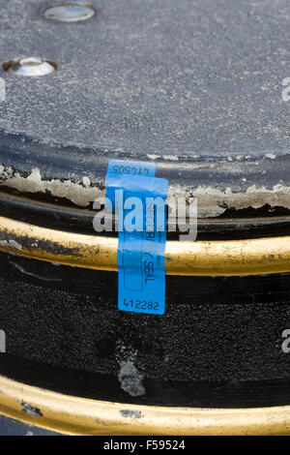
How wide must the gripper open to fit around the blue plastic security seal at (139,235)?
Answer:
0.9 in
